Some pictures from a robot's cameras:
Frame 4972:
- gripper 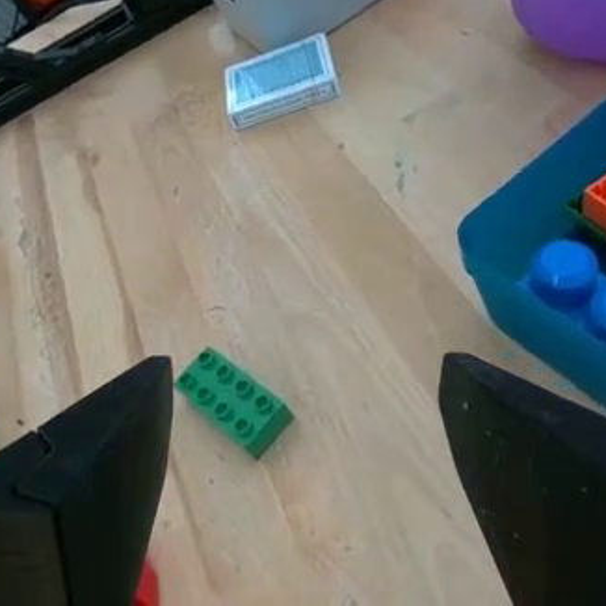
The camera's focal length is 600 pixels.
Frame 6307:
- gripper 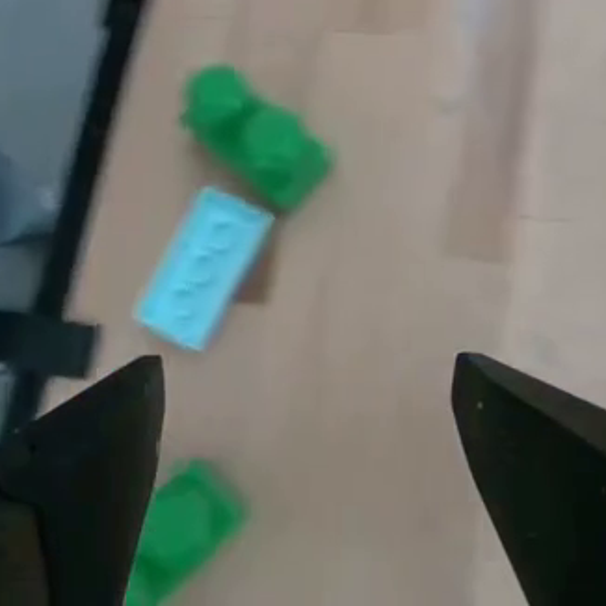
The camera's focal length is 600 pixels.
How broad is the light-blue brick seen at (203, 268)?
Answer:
About 3.6 centimetres.
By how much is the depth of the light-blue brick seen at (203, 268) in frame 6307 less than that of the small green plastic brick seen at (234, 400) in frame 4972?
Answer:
7.6 centimetres.
